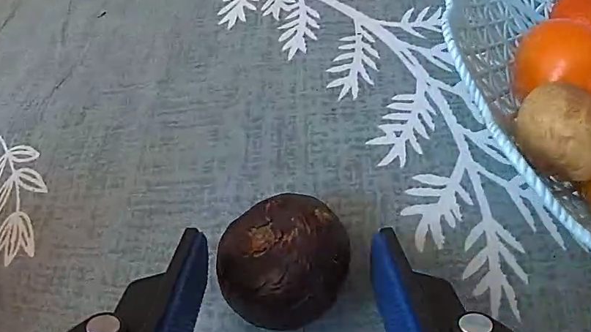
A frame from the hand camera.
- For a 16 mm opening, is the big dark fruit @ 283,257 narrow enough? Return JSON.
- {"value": false}
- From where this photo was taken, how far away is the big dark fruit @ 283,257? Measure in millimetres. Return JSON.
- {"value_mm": 105}
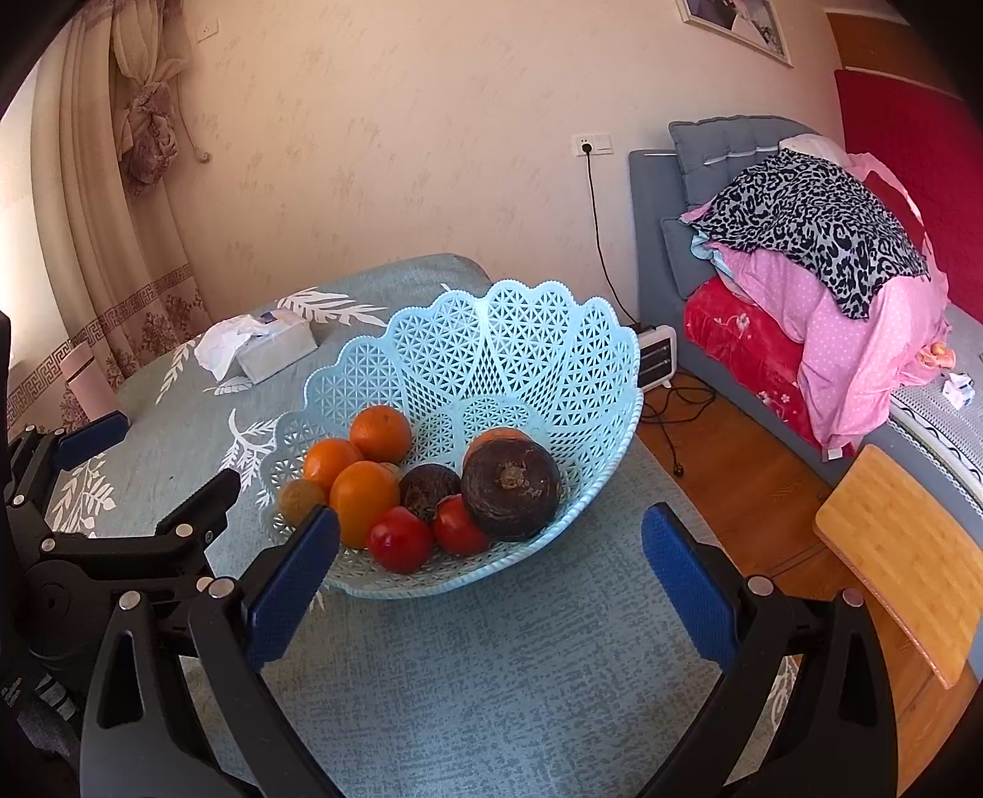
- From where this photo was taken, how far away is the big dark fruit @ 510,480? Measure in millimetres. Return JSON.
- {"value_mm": 142}
